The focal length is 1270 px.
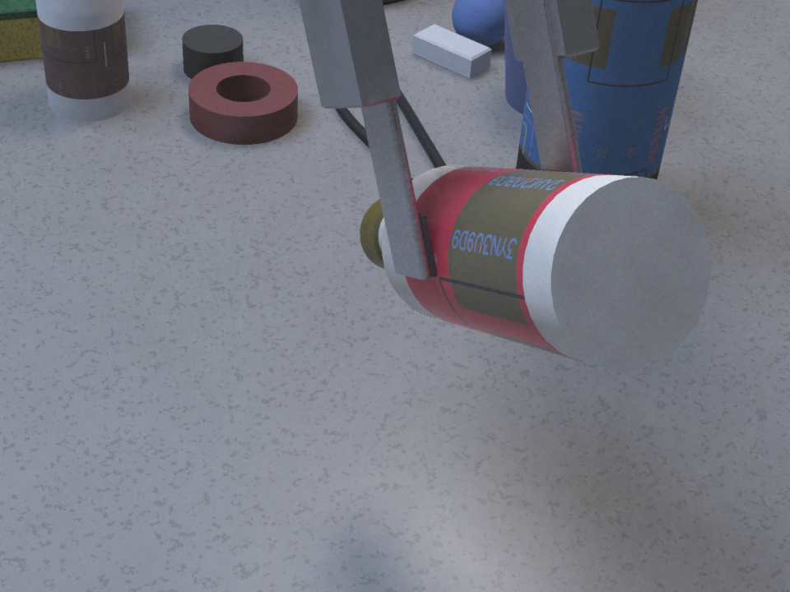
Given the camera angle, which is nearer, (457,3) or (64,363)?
(64,363)

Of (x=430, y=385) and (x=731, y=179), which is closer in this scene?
(x=430, y=385)

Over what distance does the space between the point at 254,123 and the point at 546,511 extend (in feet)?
1.02

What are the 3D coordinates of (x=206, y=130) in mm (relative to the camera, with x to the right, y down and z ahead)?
(-110, -96, 741)

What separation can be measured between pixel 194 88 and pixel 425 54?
0.16 meters

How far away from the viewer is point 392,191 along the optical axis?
41.7cm

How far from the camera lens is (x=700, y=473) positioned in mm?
556

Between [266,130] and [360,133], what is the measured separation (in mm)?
55

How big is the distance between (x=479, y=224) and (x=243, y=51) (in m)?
0.44

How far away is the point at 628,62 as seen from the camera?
609 mm

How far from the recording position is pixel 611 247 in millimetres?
363

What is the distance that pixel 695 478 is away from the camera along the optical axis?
553mm

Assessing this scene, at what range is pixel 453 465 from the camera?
0.55m

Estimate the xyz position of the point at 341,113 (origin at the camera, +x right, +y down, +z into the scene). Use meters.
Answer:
(-0.032, -0.109, 0.764)

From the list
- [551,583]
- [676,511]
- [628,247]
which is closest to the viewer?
[628,247]

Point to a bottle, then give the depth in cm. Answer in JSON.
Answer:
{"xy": [557, 261], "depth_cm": 35.6}

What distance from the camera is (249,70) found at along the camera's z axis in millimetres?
770

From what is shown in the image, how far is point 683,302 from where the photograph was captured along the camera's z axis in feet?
1.24
